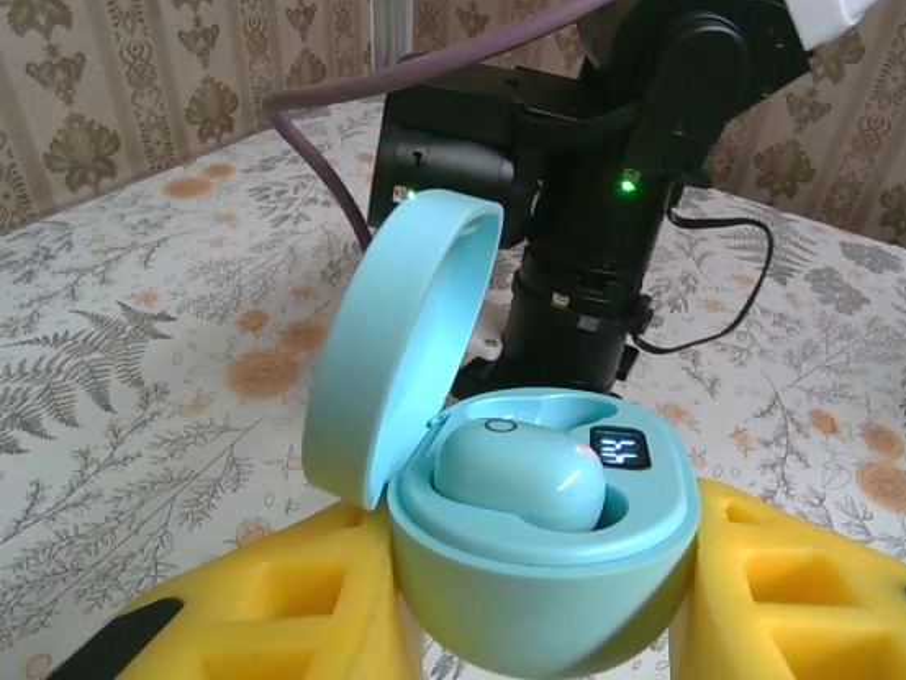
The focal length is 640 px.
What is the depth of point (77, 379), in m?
0.39
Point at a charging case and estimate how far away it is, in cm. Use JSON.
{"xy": [521, 598], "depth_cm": 6.4}
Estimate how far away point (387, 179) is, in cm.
24.0
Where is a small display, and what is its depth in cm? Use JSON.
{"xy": [620, 449], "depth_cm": 8.9}
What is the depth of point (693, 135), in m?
0.23
